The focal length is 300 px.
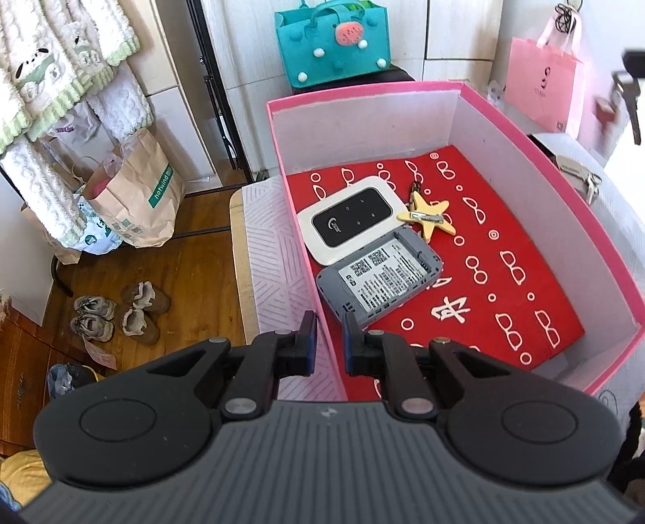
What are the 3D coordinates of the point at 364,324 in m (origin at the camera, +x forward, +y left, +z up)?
(0.222, -0.029, -0.057)

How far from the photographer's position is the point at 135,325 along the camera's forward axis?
904 millimetres

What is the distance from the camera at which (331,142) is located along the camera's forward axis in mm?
287

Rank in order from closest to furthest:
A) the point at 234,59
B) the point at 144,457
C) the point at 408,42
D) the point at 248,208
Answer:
the point at 144,457, the point at 248,208, the point at 234,59, the point at 408,42

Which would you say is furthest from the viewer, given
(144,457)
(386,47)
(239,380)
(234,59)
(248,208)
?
(234,59)

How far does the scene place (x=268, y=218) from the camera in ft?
0.990

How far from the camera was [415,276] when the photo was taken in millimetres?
237

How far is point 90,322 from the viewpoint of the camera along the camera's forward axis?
2.922 ft

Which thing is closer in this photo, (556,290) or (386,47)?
(556,290)

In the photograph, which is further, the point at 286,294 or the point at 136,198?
the point at 136,198

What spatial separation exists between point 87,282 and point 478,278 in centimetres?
150.9

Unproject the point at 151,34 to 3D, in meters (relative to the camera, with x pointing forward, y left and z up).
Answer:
(0.666, 0.569, 0.706)

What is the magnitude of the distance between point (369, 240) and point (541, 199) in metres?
0.161

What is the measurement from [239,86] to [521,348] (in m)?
1.001

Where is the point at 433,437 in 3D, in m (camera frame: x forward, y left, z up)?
(0.048, -0.021, -0.037)

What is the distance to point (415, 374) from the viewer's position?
7.2cm

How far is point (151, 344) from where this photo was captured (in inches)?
35.92

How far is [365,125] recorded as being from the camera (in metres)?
0.281

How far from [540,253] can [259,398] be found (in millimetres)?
271

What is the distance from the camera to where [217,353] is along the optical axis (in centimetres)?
8.0

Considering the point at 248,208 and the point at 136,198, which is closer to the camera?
the point at 248,208

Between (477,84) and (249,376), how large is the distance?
54.32 inches

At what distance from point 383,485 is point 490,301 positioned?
0.218m
